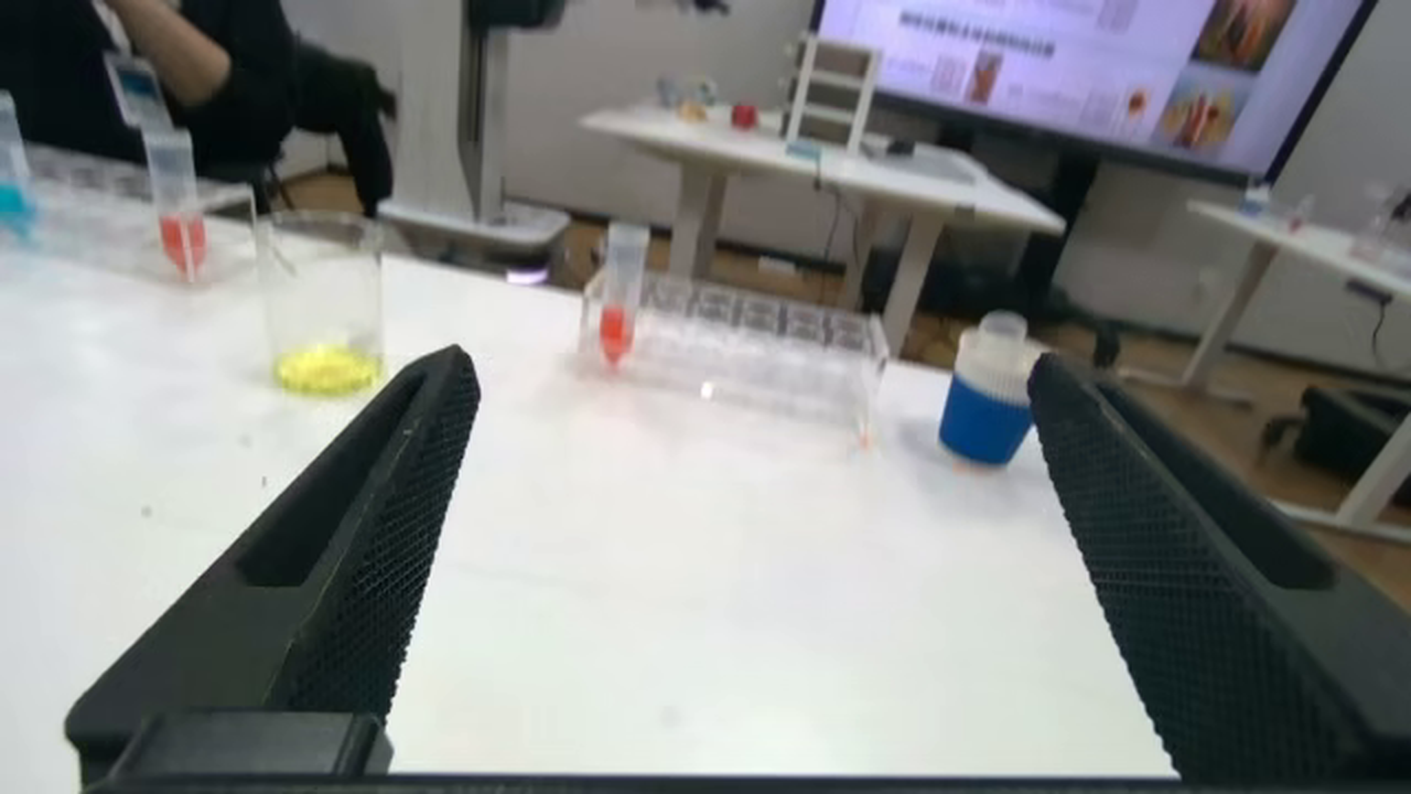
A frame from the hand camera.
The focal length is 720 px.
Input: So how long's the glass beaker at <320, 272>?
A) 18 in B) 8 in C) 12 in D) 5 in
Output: D)
